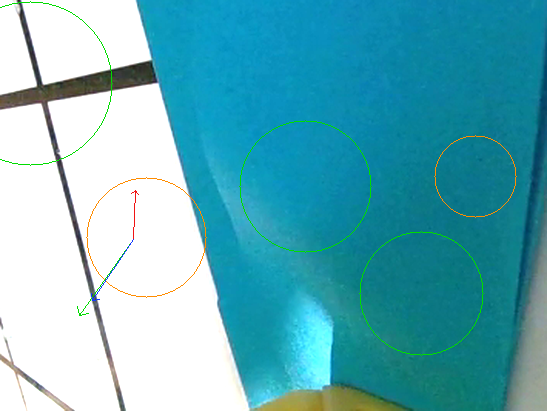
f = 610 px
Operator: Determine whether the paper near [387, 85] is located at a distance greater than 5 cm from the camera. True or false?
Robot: true
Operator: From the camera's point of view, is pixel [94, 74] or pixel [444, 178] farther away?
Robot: pixel [94, 74]
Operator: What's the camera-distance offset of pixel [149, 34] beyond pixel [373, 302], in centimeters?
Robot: approximately 2.5 cm
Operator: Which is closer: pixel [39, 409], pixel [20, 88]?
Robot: pixel [20, 88]
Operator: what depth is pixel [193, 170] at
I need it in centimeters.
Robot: approximately 10.2 cm
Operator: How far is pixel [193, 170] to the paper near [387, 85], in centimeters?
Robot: approximately 4.6 cm
